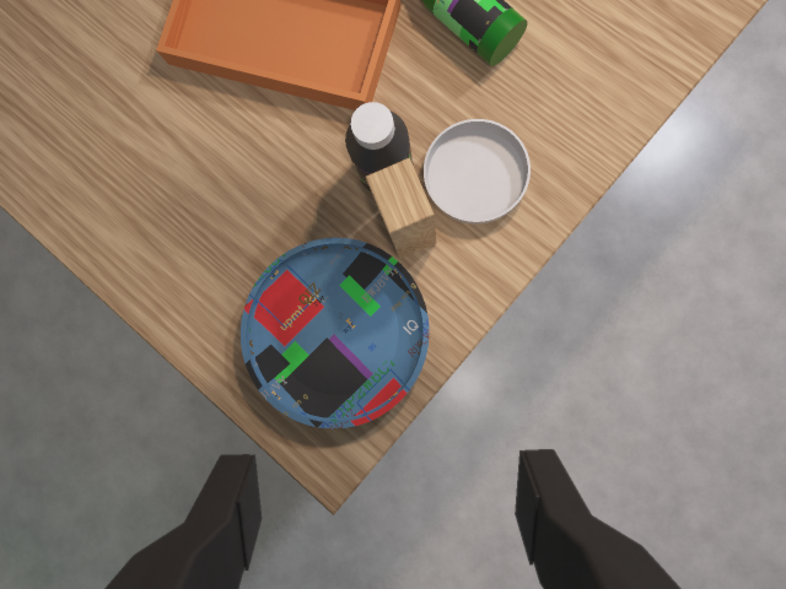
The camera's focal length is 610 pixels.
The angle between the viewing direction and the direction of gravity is 8°.
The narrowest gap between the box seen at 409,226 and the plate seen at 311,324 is 0.4 centimeters.
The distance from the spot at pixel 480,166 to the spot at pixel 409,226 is 13.2 centimeters.
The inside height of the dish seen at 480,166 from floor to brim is 1.5 centimeters.
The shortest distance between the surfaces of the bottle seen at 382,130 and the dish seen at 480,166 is 1.0 centimeters.
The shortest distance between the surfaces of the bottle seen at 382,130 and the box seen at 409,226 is 1.0 centimeters.
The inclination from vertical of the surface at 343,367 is 90°.
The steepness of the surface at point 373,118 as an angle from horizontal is 0°.
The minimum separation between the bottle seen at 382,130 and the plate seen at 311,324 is 4.6 centimeters.
